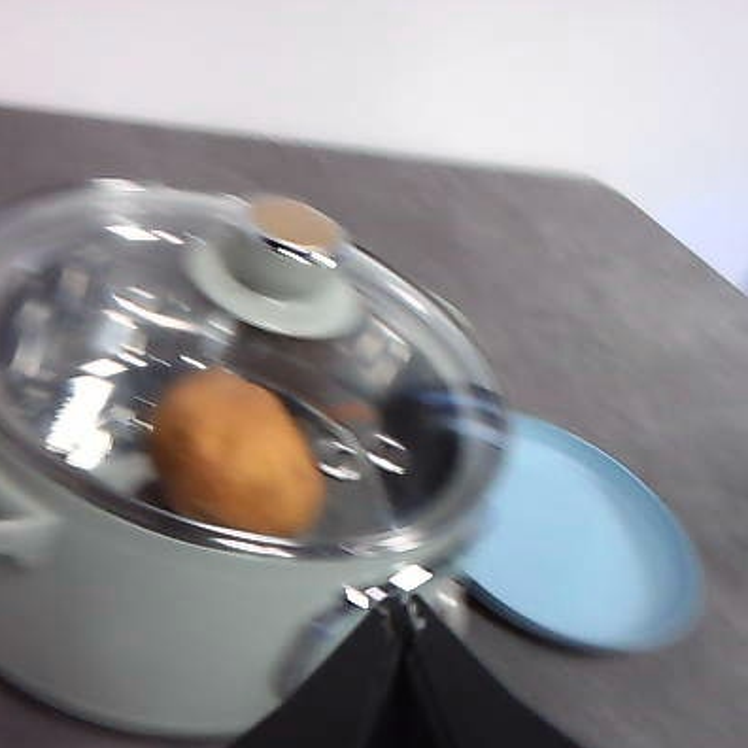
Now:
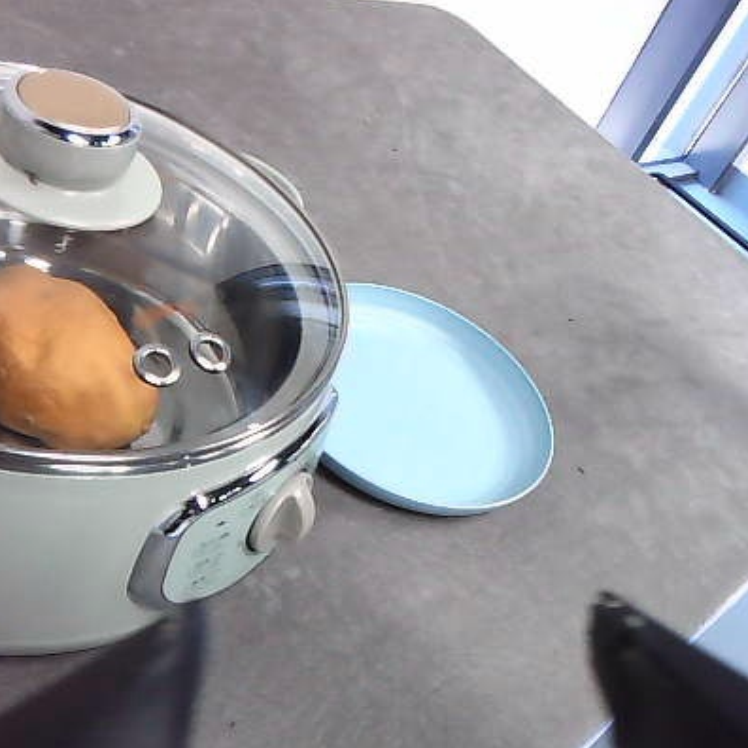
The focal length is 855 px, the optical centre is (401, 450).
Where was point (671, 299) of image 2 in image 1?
out of view
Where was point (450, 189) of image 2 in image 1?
[597, 338]
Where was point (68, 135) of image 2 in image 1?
[289, 252]
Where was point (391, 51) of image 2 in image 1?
[547, 213]
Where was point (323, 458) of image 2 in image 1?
[462, 575]
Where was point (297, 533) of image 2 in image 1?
hidden
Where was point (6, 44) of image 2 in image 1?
[211, 191]
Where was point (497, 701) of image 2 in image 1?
out of view
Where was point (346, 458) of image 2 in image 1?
[484, 581]
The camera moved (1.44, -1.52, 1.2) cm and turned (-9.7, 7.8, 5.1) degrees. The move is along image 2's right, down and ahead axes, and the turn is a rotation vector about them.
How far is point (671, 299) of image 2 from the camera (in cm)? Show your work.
Same point in image 1: out of view, so can't triangulate
Estimated depth ≈ 83.3 cm
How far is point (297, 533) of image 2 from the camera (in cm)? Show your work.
Same point in image 1: hidden, so can't triangulate
Estimated depth ≈ 35.6 cm
